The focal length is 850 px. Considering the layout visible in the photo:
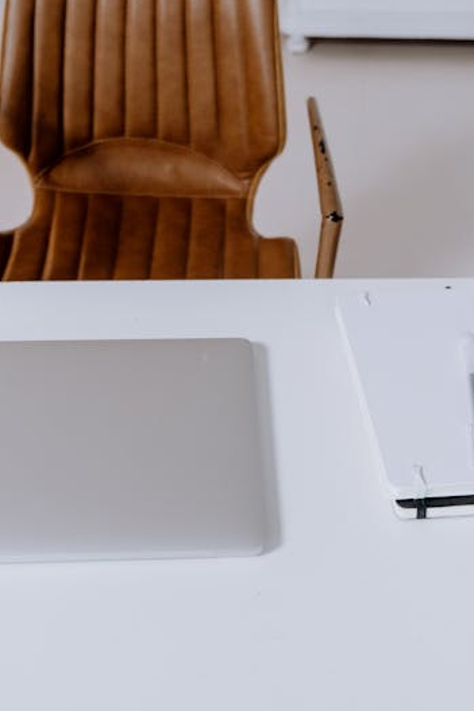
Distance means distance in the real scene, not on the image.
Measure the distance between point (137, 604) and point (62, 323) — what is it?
374mm

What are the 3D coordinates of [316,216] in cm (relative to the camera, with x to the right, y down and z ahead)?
(21, -37, 226)

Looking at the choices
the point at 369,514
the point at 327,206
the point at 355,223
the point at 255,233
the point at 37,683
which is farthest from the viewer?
the point at 355,223

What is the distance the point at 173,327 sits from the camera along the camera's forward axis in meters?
0.97

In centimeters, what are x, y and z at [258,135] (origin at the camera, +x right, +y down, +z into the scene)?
(4, -39, 151)

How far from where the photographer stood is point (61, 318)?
0.98 m

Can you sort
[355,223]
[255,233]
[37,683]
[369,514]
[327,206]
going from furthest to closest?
[355,223] → [255,233] → [327,206] → [369,514] → [37,683]

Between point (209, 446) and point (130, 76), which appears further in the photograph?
point (130, 76)

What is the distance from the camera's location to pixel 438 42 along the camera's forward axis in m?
2.90

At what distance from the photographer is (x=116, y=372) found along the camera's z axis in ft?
2.94

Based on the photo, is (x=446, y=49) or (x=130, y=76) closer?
(x=130, y=76)

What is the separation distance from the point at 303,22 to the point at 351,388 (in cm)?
213

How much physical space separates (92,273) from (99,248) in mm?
64

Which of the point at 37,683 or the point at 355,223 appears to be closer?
the point at 37,683

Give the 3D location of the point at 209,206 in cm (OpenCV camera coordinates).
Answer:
(-5, -28, 158)

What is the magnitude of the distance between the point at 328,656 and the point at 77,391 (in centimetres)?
37

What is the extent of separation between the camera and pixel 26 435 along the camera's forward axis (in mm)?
823

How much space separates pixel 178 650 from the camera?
2.25 feet

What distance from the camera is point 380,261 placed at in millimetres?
2167

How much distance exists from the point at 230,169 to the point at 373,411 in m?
0.84

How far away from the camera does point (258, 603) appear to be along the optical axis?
2.36 ft

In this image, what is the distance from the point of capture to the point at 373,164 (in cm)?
245

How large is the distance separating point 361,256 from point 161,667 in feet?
5.34
